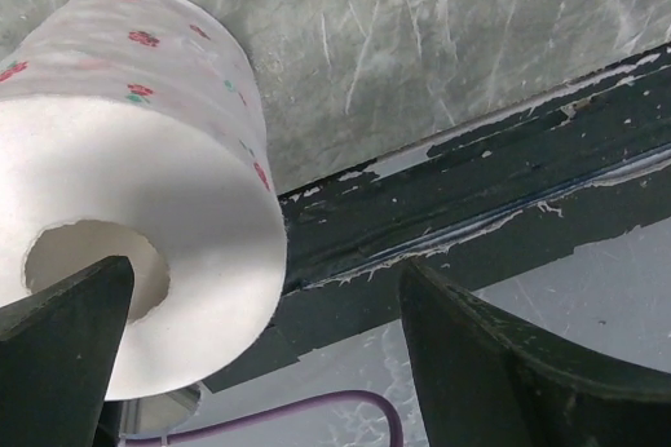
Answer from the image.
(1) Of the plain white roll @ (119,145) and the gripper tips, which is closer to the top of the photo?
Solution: The plain white roll @ (119,145) is closer to the top edge than the gripper tips.
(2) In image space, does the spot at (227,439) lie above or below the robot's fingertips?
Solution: The spot at (227,439) appears below the robot's fingertips in the shot.
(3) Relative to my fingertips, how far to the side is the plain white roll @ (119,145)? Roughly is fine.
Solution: Maybe 0.04 m to the left.
